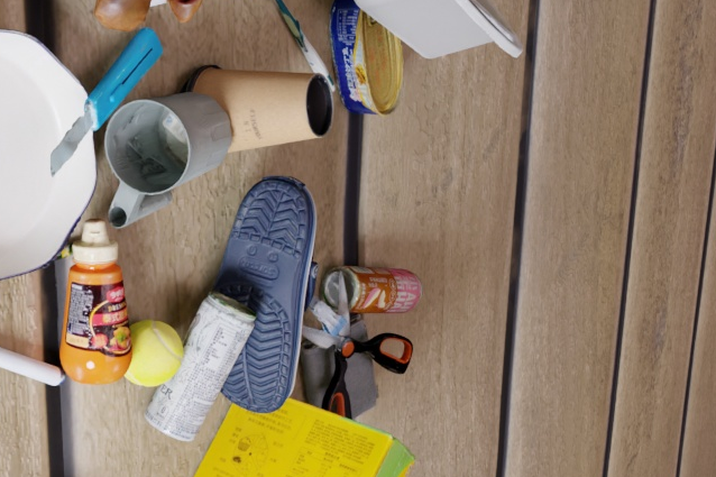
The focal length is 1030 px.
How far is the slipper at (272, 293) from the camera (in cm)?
109.8
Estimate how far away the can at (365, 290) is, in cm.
127.7
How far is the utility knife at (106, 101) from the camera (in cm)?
88.7
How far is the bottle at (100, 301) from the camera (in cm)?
93.5
